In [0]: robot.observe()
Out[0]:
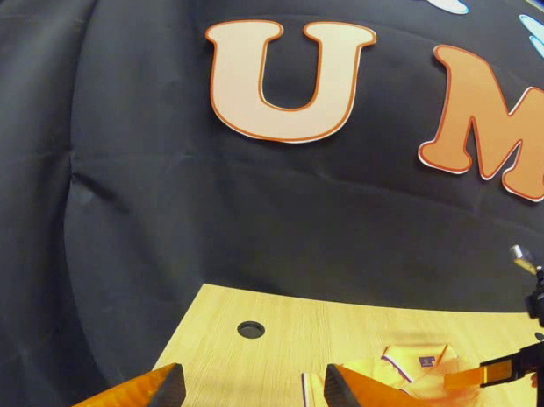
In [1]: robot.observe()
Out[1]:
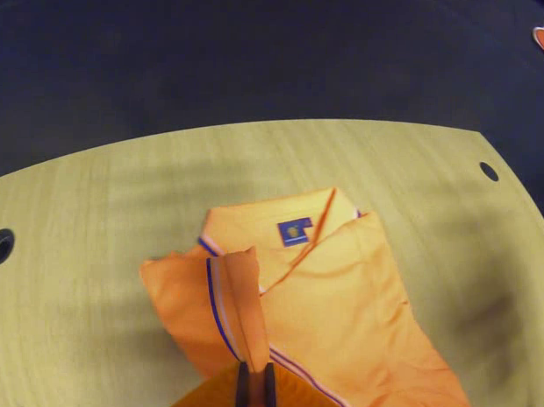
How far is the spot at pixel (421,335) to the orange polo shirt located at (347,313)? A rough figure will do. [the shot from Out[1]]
102 mm
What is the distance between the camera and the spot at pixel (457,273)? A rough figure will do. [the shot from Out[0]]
551 mm
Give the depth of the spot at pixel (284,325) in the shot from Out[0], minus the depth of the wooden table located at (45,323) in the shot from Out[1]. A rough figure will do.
325 mm
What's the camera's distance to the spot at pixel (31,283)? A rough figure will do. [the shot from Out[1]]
227 mm
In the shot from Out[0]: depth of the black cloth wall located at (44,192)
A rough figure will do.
418 mm
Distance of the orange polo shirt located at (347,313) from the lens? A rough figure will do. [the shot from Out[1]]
245 mm
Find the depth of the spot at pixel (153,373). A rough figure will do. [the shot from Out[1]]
192 mm
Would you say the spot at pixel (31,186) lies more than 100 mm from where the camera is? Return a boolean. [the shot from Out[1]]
true
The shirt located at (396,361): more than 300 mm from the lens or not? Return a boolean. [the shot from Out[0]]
true
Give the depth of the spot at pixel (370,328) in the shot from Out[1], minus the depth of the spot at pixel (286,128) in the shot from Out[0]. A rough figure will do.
-275 mm
